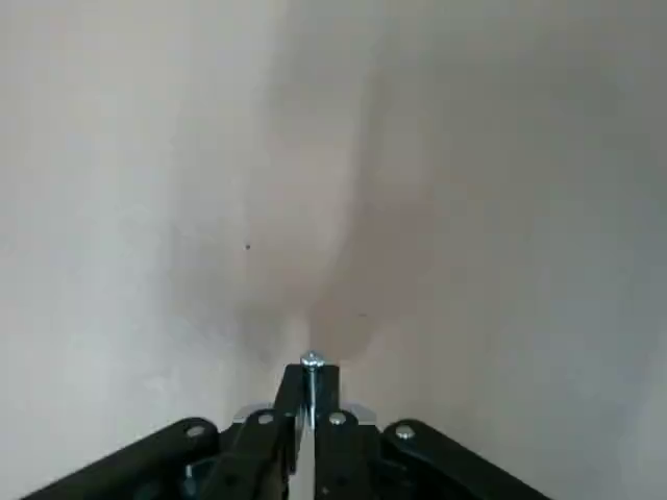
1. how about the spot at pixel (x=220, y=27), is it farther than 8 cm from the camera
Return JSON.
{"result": true}
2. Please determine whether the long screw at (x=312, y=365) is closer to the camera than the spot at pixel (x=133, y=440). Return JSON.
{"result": true}
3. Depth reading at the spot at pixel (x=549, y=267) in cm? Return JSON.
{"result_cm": 18.0}
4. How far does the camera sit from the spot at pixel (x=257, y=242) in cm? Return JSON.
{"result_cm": 17.6}
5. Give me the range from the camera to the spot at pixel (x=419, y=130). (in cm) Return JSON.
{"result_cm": 16.8}
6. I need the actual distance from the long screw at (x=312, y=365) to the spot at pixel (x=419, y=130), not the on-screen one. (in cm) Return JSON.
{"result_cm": 10.4}
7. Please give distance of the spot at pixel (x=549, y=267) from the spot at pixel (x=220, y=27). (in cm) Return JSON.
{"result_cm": 17.2}
